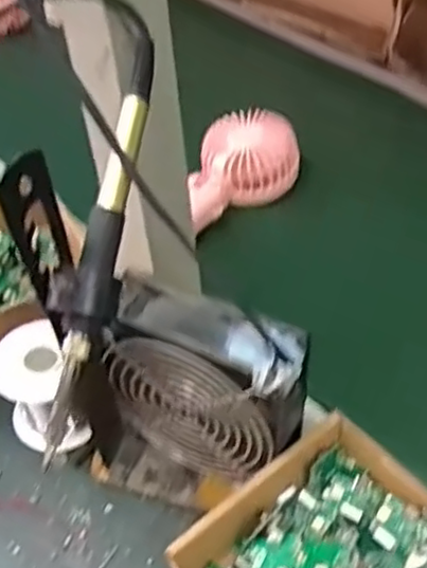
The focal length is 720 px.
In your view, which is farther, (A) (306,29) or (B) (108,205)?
(A) (306,29)

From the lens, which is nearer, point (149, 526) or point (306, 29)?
point (149, 526)

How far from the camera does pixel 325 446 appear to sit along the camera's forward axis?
16.73 inches

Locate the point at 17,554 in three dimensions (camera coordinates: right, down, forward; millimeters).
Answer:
(-123, 169, 438)

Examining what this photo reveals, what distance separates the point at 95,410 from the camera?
0.467 m

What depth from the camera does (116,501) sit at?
45.8 cm

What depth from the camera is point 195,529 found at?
1.261 feet

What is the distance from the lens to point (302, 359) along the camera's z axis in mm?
389

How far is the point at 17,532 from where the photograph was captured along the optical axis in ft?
1.470

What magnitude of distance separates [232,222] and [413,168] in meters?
0.206

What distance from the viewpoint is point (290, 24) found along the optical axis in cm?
85.5

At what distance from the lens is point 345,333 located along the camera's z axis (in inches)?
28.13

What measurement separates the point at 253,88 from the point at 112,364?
418 millimetres

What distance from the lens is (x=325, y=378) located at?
71.1 centimetres

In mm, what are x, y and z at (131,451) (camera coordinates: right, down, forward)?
(-54, 112, 474)

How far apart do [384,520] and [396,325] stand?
1.168ft

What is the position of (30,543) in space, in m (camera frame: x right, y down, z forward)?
(-0.116, 0.163, 0.442)

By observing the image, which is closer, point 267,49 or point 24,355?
point 24,355

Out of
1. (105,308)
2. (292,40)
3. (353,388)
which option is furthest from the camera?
(292,40)

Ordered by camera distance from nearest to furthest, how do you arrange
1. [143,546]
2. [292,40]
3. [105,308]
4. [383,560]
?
[105,308], [383,560], [143,546], [292,40]

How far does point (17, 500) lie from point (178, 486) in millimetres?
107

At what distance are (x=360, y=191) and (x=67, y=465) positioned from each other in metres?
0.398

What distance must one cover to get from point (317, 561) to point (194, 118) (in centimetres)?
44.9
